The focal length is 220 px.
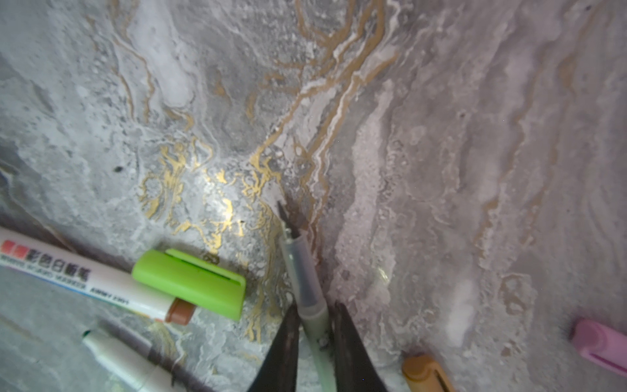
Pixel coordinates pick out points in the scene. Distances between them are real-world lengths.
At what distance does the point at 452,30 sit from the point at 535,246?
0.090 metres

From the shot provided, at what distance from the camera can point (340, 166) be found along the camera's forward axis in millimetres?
84

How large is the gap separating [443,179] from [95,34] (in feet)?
0.429

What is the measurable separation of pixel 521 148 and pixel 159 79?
5.33 inches

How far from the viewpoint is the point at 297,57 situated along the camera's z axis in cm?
7.6

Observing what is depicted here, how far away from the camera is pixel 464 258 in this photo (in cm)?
9.5

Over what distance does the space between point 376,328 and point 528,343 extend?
76 mm

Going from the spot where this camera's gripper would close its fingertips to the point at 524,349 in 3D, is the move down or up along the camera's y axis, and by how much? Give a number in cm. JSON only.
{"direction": "down", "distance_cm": 2.1}

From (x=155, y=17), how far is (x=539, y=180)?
0.151 metres

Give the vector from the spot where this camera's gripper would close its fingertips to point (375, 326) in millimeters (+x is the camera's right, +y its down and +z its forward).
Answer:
(28, 7, 6)

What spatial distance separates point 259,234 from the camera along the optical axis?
89mm

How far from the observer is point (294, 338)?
0.244 ft

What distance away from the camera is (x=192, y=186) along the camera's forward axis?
8.3 cm

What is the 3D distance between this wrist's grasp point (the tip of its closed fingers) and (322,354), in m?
0.013

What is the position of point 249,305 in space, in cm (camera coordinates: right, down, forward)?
(-2.8, 4.6, 9.5)

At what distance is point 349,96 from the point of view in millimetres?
79

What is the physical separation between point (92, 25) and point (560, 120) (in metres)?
0.168

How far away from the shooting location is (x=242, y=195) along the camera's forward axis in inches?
3.35

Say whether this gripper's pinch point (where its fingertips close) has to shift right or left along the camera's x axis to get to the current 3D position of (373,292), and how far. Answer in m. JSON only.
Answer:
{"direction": "right", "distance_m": 0.026}

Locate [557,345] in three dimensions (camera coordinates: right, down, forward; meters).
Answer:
(0.118, 0.070, 0.107)

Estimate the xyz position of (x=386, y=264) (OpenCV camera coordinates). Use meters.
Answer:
(0.030, 0.029, 0.094)

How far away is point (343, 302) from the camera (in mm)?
97
